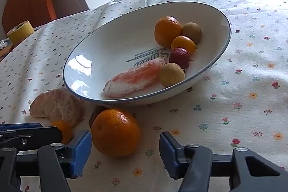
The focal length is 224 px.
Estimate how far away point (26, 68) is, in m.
0.419
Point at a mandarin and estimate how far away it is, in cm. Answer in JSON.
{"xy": [116, 133], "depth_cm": 17.1}
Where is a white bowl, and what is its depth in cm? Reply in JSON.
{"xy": [88, 51], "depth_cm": 31.3}
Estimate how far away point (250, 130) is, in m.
0.158
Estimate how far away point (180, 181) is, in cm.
15.2
